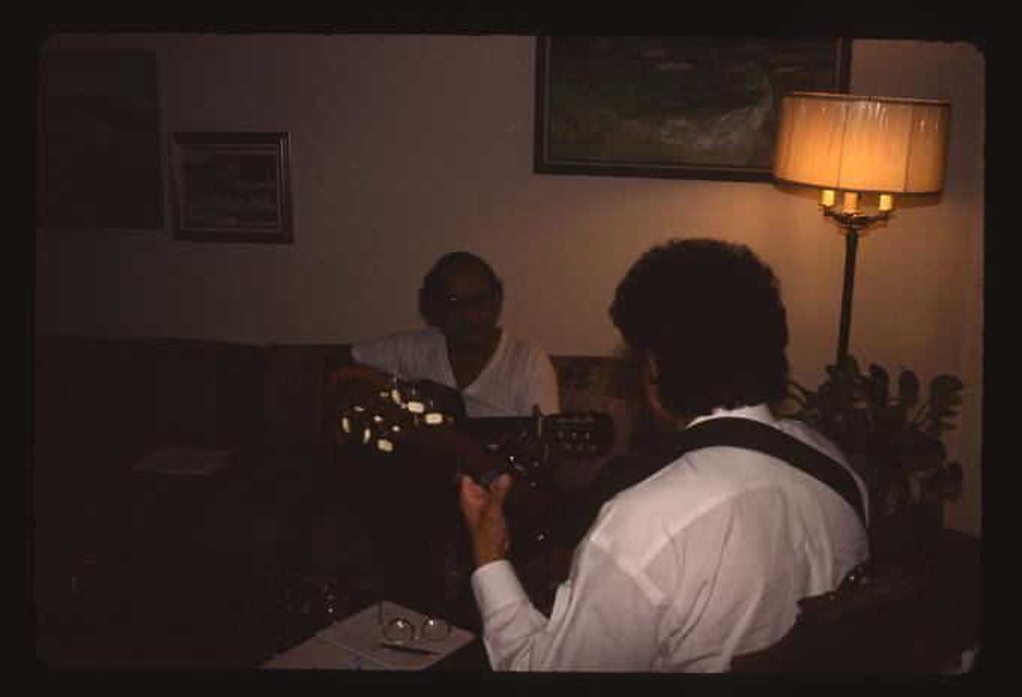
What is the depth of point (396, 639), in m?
1.531
